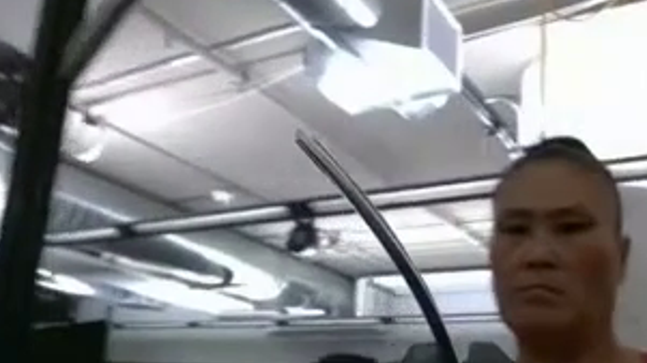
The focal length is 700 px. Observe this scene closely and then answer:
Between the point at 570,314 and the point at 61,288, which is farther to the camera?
the point at 61,288

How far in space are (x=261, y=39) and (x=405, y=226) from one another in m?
1.96

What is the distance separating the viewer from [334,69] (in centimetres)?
270.4

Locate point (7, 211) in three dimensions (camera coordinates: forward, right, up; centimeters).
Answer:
(62.2, -27.0, -2.8)

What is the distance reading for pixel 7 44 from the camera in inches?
138.33

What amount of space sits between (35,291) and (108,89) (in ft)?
11.02

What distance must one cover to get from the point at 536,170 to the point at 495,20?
93.67 inches

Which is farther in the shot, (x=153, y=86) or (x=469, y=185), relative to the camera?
(x=153, y=86)

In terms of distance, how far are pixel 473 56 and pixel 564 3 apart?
0.61 metres

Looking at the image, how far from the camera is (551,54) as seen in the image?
2.63m

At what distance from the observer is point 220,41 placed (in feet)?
11.03

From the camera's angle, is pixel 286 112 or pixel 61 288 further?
pixel 61 288

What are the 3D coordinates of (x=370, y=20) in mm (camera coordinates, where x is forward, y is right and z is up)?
(2493, 171, 554)

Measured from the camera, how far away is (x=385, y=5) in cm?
258.2

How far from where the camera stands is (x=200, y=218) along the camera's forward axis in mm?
3671

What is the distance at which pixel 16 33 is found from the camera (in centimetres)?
343.9

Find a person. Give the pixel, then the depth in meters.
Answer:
(594,327), 0.627 meters

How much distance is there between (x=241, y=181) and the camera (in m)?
4.64
